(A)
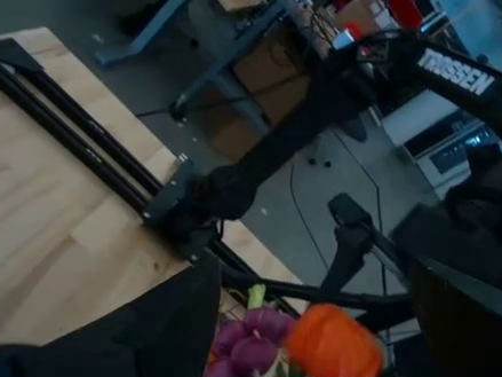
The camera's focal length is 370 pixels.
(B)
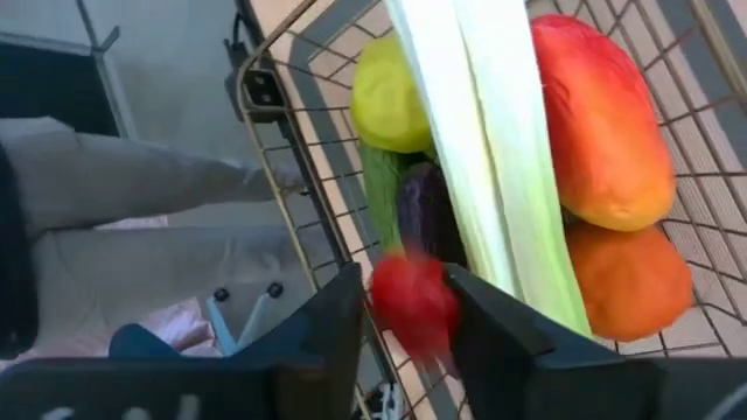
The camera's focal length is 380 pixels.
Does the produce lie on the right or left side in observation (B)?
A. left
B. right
B
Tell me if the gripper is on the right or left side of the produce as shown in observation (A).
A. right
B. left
B
